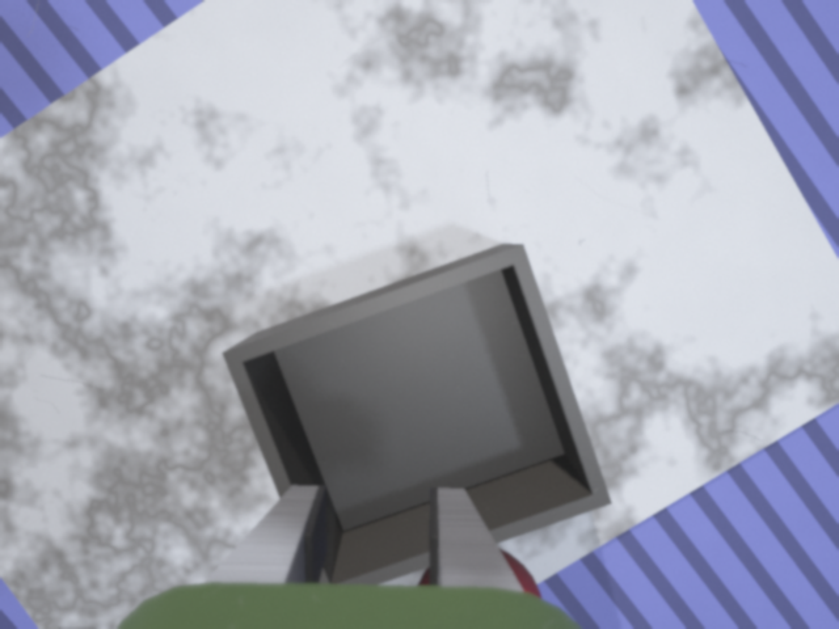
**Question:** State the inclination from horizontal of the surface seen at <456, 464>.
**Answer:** ~0°.

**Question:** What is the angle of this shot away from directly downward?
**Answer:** ~6°.

